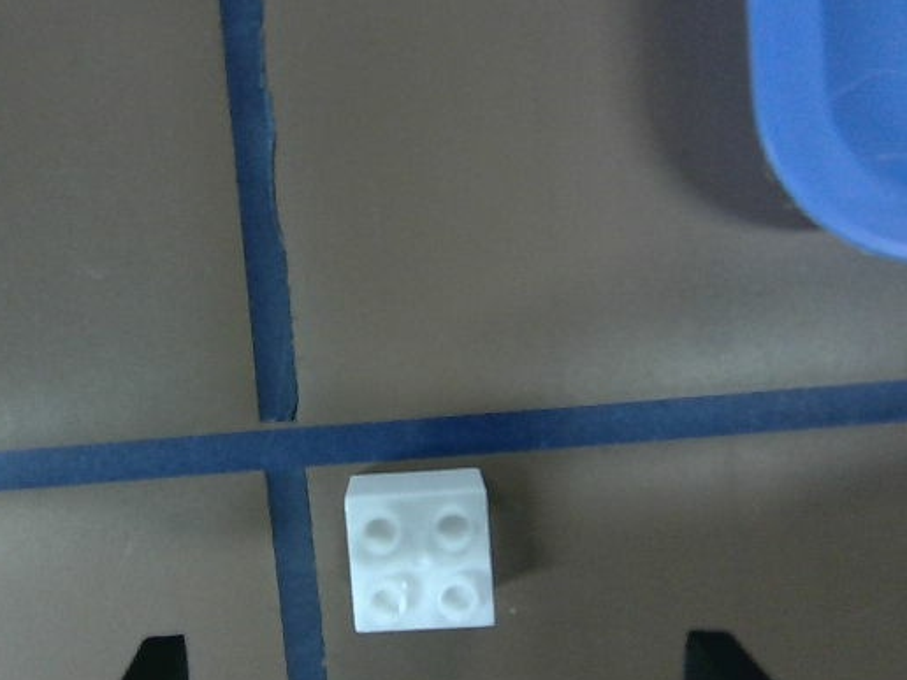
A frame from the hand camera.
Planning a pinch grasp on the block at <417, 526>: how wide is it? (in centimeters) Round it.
3 cm

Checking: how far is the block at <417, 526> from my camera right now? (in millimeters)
183 mm

